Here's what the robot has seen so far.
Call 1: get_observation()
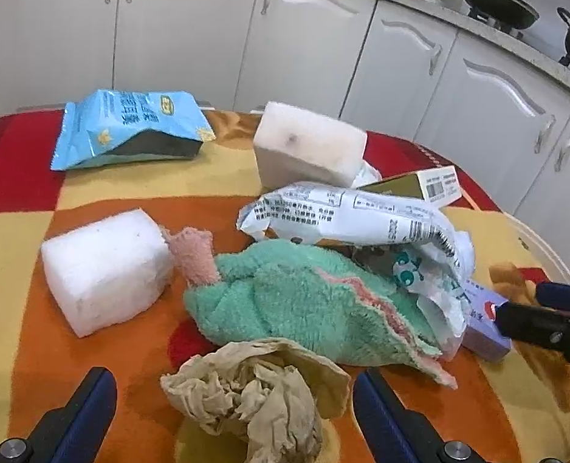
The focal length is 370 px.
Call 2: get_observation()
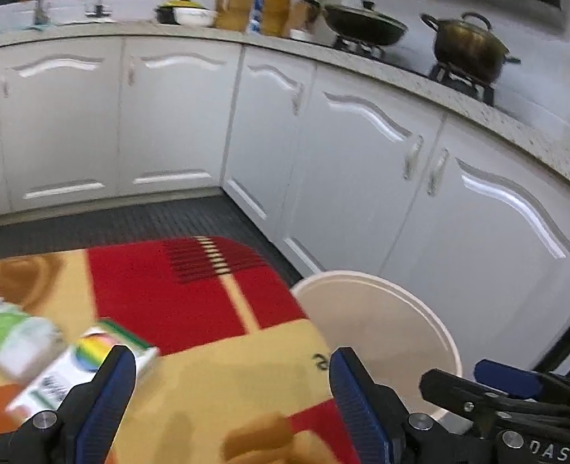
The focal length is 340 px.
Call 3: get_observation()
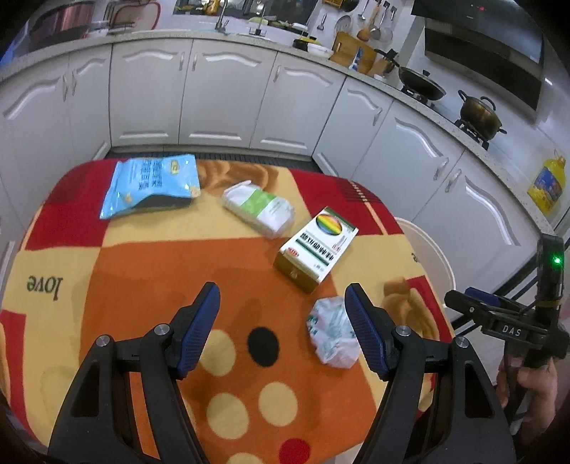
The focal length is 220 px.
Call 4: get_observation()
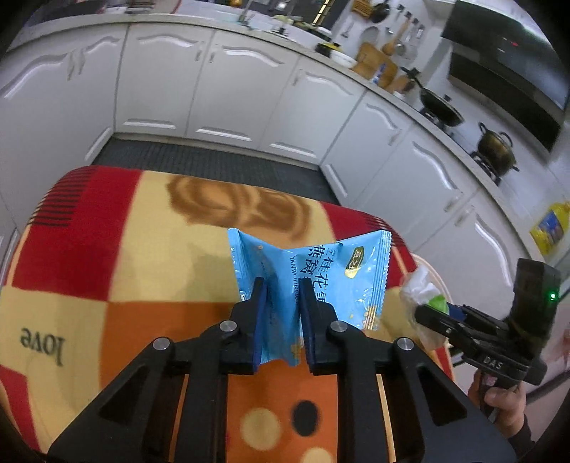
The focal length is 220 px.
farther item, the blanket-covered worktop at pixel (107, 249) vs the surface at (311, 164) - The surface at (311, 164)
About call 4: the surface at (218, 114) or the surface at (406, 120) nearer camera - The surface at (406, 120)
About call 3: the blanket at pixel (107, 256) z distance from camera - 6.6 inches
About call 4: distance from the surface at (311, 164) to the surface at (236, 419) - 59.4 inches
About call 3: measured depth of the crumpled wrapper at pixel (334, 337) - 6.2 inches
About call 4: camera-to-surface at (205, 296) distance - 7.0 inches
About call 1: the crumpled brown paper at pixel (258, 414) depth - 3.9 inches
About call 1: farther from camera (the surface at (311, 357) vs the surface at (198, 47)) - The surface at (198, 47)
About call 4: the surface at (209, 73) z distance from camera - 32.9 inches
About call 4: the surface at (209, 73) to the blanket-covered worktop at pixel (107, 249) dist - 42.3 inches
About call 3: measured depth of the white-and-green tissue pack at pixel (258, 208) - 9.5 inches
